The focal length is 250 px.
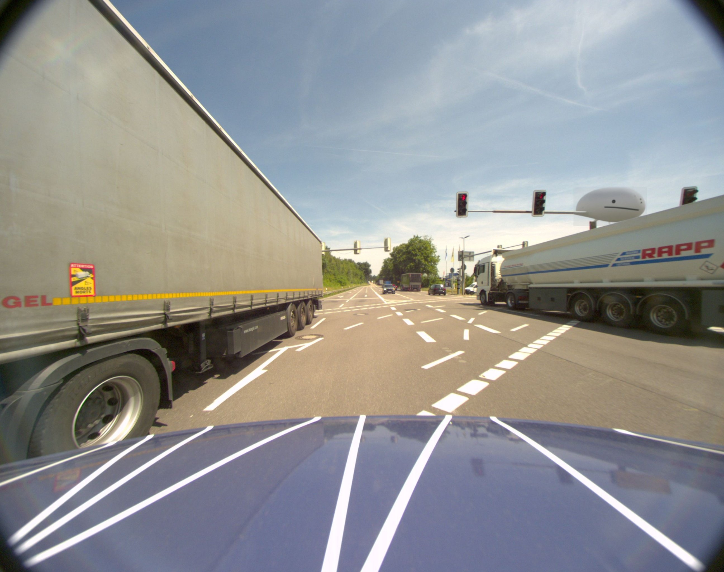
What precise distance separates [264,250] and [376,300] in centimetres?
2225

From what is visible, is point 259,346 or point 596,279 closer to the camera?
point 259,346

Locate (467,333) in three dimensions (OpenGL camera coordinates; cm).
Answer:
(360, -155, -884)

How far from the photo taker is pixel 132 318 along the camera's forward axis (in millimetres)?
2394

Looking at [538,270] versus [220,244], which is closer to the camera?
[220,244]

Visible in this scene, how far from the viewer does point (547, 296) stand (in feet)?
37.0

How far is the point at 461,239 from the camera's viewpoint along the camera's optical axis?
127ft

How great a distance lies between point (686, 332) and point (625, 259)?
2.52 m

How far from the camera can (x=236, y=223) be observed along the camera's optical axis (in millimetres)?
4355

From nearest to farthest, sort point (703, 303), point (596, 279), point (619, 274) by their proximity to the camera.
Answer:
point (703, 303) < point (619, 274) < point (596, 279)

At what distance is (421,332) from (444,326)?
1595mm

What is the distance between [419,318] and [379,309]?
219 inches

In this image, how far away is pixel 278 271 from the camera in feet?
21.1

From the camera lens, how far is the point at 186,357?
378 centimetres

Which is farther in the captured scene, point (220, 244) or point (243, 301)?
point (243, 301)

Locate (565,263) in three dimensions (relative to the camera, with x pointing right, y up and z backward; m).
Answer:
(8.20, 1.01, -10.30)

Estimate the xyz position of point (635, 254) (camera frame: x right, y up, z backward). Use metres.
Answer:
(8.07, 1.02, -7.55)

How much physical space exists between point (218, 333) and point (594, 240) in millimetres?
12316

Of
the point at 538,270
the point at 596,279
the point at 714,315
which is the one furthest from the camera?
the point at 538,270

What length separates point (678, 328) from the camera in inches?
253

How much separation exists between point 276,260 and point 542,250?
12.2 meters

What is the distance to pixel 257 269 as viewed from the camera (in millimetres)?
5261

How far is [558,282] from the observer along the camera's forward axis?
10.8 m
